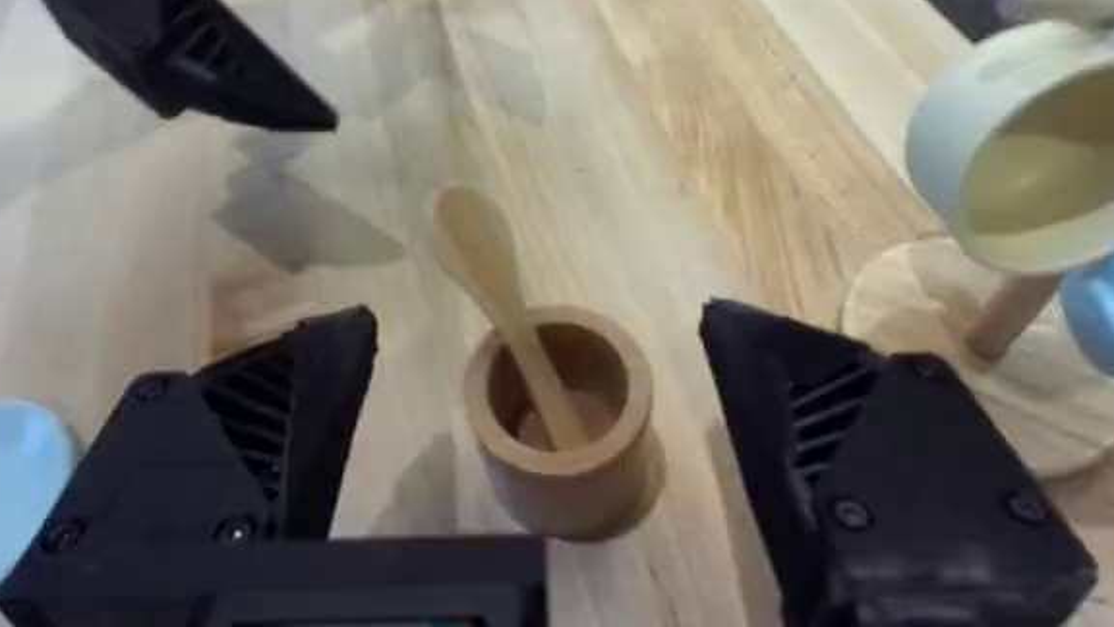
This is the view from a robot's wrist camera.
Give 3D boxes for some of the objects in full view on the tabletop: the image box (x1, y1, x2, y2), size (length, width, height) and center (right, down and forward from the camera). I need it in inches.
- wooden cup: [464, 306, 658, 540]; [2.3, 2.2, 2.3]; [0.1, 1.6, 9.4] in

